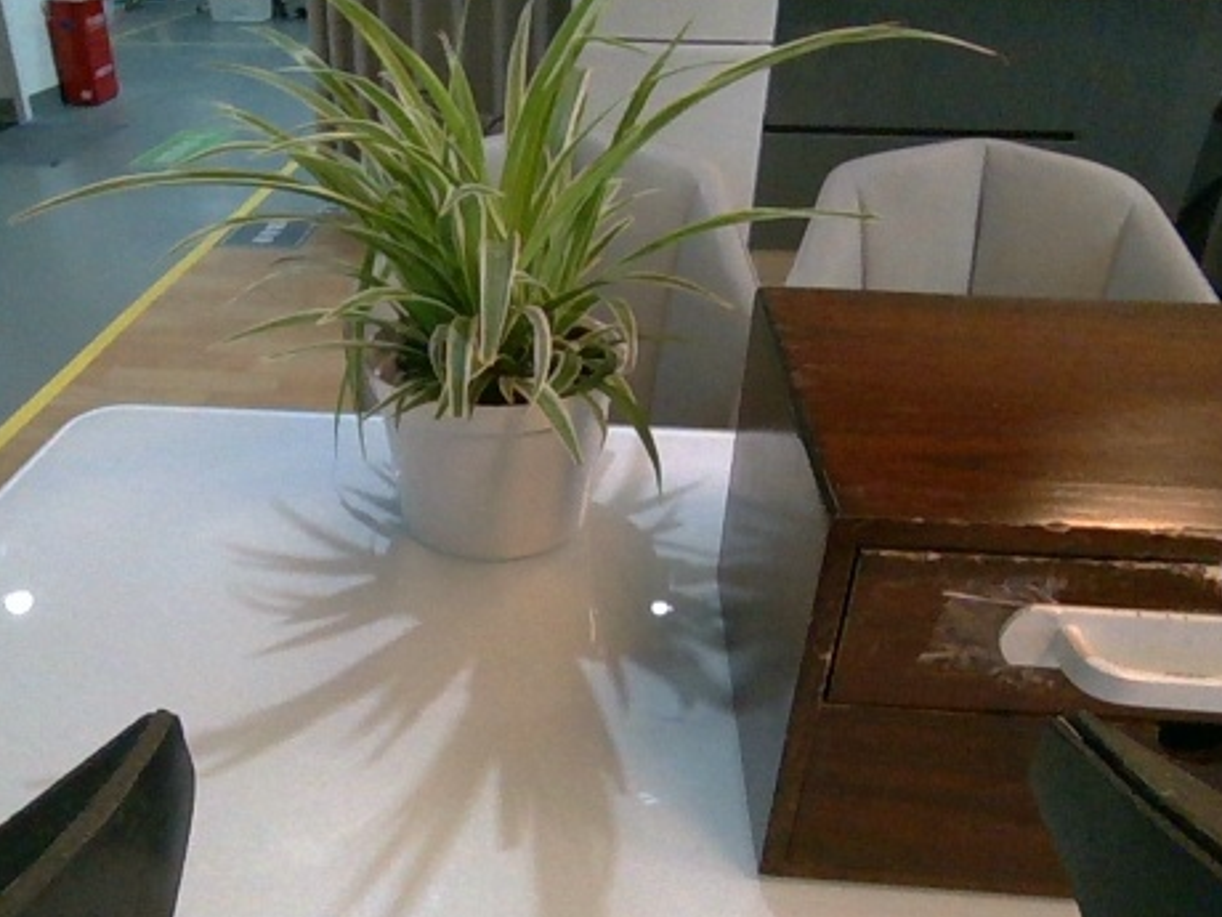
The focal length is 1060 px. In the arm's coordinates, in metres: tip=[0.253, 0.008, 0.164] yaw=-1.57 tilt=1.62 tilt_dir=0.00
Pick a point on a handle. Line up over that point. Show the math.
Handle: at (1199, 663)
Going straight down, the gripper lands: below the image
Gap right in the image ≈ 0.262 m
Gap up in the image ≈ 0.252 m
Image right, in the arm's axes = (cos(yaw), sin(yaw)) = (cos(-1.57), sin(-1.57)) = (0.001, -1.000)
Image up, in the arm's axes = (-sin(yaw), cos(yaw)) = (1.000, 0.001)
Move = gap right · image right + gap up · image up = 0.262 · (0.001, -1.000) + 0.252 · (1.000, 0.001) = (0.252, -0.262) m
Goal = tip + move = (0.253, 0.008) + (0.252, -0.262) = (0.505, -0.254) m
Distance to move = √(0.252² + (-0.262)²) = 0.364 m
Already lined up (within 0.02 m)? 0.364 ≥ 0.02, so no
